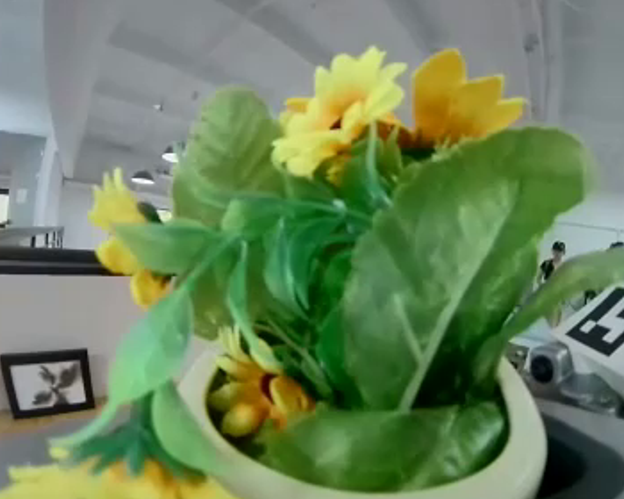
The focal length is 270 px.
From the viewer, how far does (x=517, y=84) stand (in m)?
2.679

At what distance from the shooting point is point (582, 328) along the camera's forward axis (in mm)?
113

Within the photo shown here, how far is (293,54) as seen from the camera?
3.239m

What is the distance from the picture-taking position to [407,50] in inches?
113.09

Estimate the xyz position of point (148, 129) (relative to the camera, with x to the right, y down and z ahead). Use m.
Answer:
(-3.235, -2.393, 4.805)

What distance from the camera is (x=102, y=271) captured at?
419 mm

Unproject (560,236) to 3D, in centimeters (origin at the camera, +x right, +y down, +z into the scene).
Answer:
(452.2, -34.5, 373.9)

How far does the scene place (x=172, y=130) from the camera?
4.974 m

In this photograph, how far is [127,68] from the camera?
325.6 cm

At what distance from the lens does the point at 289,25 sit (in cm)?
279.6

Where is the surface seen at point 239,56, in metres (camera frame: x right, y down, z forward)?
(-1.035, -2.655, 3.296)

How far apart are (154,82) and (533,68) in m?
5.098

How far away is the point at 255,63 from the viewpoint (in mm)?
3438

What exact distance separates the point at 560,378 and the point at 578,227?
5737 mm
